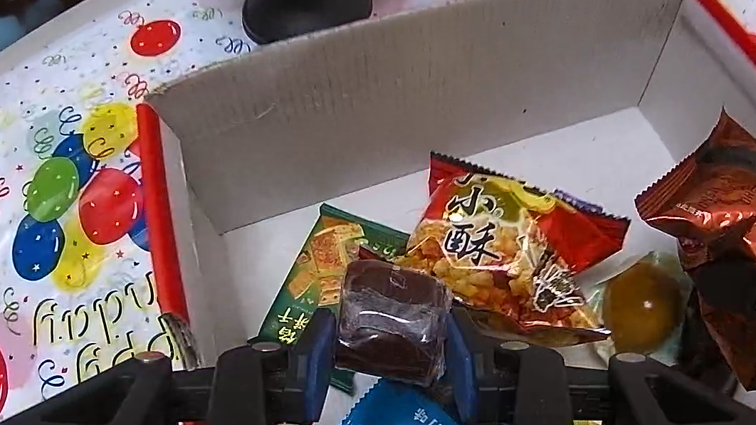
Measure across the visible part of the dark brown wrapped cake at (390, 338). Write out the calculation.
Real span ≈ 3.2 cm
Edge pixels: (384, 377), (402, 268)
Apparent span = √((402 − 384)² + (377 − 268)²) = 110 px
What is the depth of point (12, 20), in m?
1.658
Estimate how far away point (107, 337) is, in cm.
24.9
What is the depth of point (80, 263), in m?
0.273
